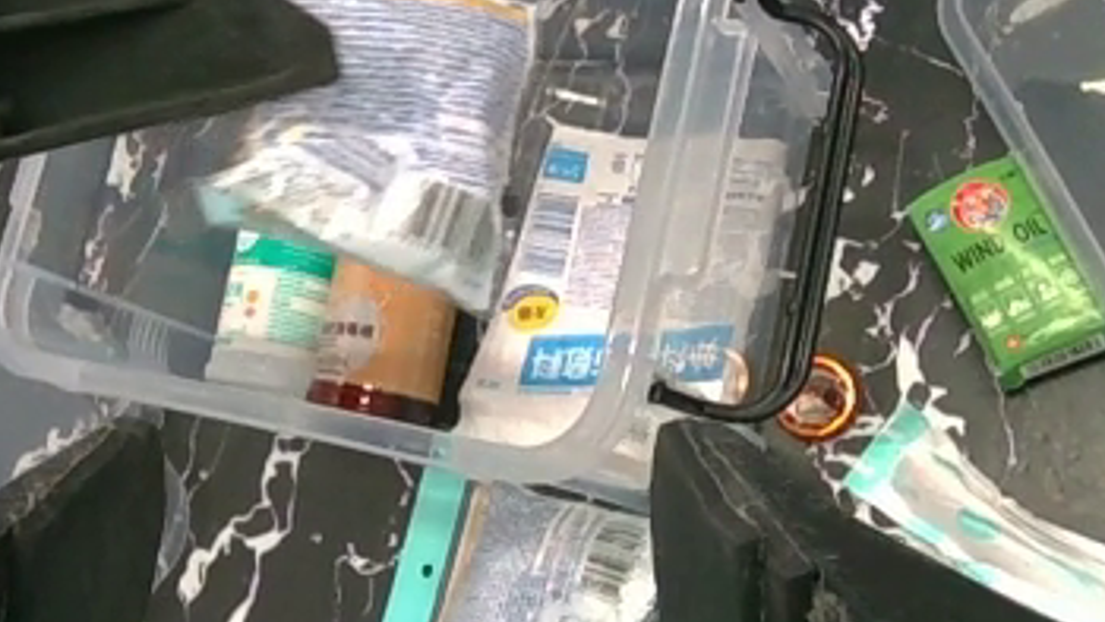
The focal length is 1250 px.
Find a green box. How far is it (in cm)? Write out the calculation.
Pixel: (986, 228)
Opposite edges: (958, 178), (1062, 366)
Span in the image = √((1062 − 958)² + (366 − 178)²) = 215 px
Real span ≈ 5.8 cm
Depth = focal length × real span ÷ span in the image = 1250 × 5.8 ÷ 215 = 33.7 cm
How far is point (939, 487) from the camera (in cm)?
34.3
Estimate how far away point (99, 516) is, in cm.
12.1
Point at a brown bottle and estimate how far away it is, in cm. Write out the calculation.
Pixel: (383, 355)
Opposite edges: (322, 330), (446, 355)
Span in the image = √((446 − 322)² + (355 − 330)²) = 126 px
Real span ≈ 4.1 cm
Depth = focal length × real span ÷ span in the image = 1250 × 4.1 ÷ 126 = 40.7 cm
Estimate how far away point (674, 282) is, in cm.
27.7
